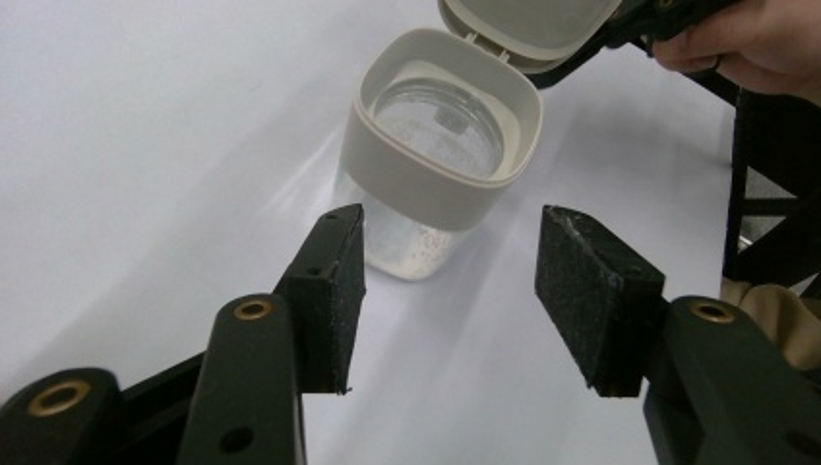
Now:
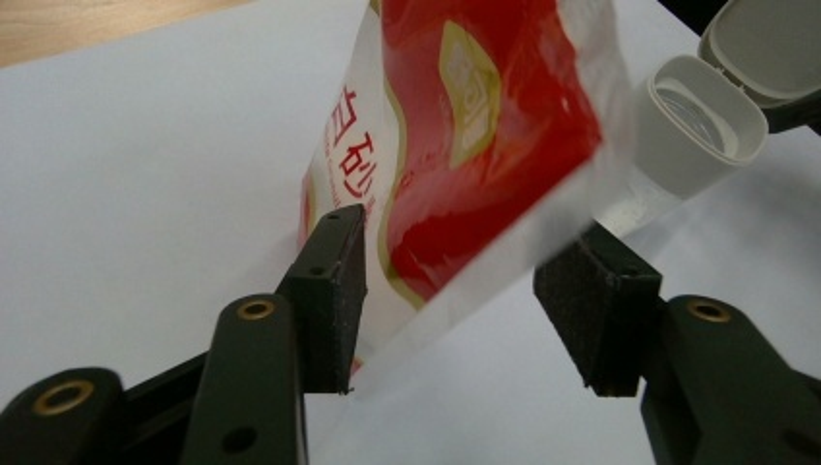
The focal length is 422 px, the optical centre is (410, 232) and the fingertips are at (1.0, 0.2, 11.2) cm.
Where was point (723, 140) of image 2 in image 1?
[500, 127]
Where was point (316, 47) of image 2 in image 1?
out of view
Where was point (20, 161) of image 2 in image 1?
out of view
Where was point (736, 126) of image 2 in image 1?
[512, 106]
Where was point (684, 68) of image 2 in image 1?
[429, 46]
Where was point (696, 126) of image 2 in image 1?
[466, 120]
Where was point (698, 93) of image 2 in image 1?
[456, 72]
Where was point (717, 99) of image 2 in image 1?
[481, 76]
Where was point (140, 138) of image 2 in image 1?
out of view
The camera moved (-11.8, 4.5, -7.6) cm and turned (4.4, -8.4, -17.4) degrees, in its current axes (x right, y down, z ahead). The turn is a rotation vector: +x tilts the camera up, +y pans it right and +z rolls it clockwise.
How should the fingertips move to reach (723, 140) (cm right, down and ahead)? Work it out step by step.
Match in image 1: (500, 127)
Lens distortion: small
Corrected for the turn = (500, 127) rotated by (-4.4, 8.4, 17.4) degrees = (589, 198)
Parallax in x = 589 - 723 = -134 px
Pixels from centre = 589 - 410 = 179 px
Depth = (focal length × move right - pixels from centre × move ahead) / parallax = (422 × (-11.8) - 179 × (-7.6)) / (-134) = (-4979.6 - (-1360.4)) / (-134) = -3619.2 / (-134) = 27.0 cm
Right of the camera ≈ 20.3 cm
Down from the camera ≈ -6.0 cm
From the fingertips = (right, down, depth) - fingertips = (20.3, -6.0, 27.0) - (1.0, 0.2, 11.2) = (19.3, -6.2, 15.8) cm
Between the fingers? no
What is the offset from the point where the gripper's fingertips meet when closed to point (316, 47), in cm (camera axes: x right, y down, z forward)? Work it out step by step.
Match in image 1: out of view, so can't triangulate
Depth ≈ 31.8 cm
Right of the camera ≈ -7.1 cm
Down from the camera ≈ -14.1 cm
From the fingertips = (right, down, depth) - fingertips = (-7.1, -14.1, 31.8) - (1.0, 0.2, 11.2) = (-8.1, -14.3, 20.6) cm
Between the fingers? no
